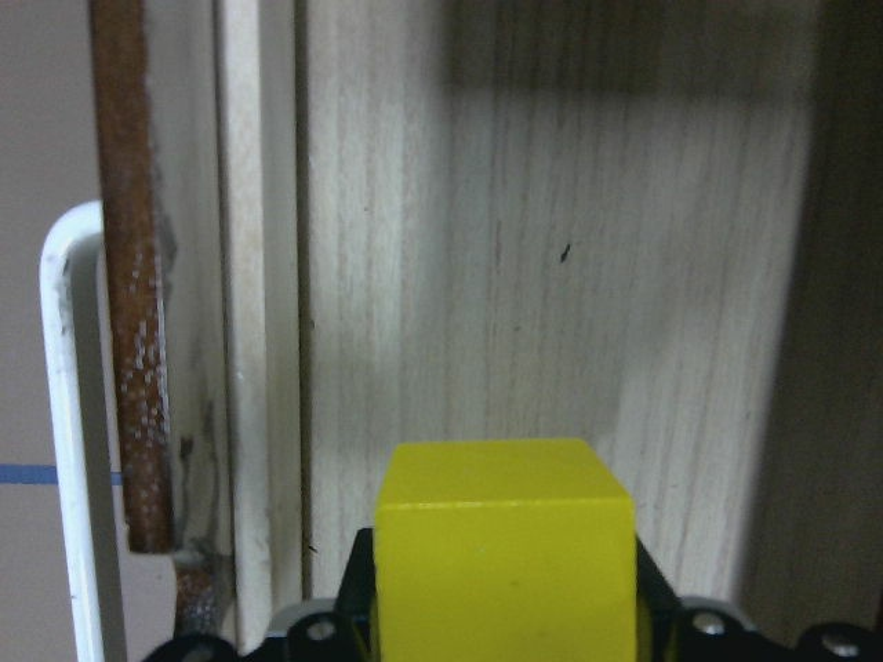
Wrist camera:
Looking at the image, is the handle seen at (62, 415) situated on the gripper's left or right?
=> That's left.
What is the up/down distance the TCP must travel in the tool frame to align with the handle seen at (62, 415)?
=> A correction of 38 mm up.
